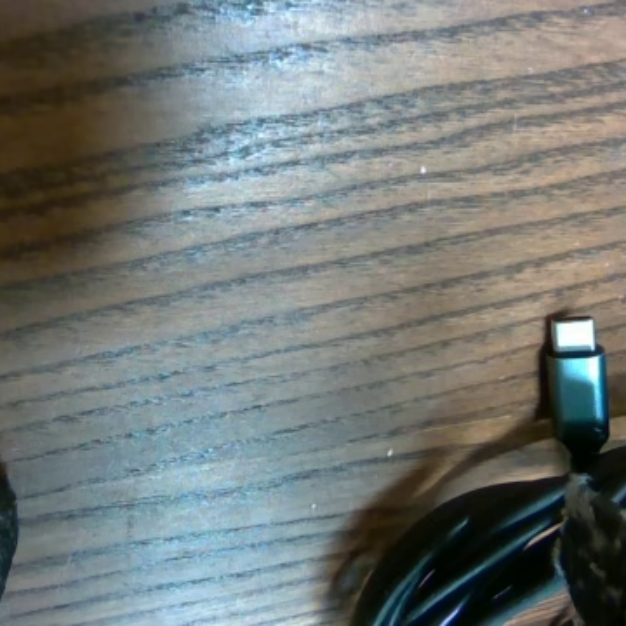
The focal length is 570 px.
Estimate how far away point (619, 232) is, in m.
0.117
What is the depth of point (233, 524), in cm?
11.3
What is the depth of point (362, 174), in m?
0.094
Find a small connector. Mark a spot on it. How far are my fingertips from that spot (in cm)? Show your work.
Where the fingertips would meet: pixel (290, 514), depth ~ 9.5 cm
Small connector: pixel (574, 359), depth ~ 11.9 cm
Ahead = object depth - fingertip depth = 11.9 - 9.5 = 2.4 cm
Right of the fingertips ~ 6.0 cm
Down from the fingertips ~ -2.4 cm
Distance = sqrt(ahead**2 + right**2 + down**2) = sqrt(2.4**2 + 6.0**2 + (-2.4)**2) = 6.9 cm
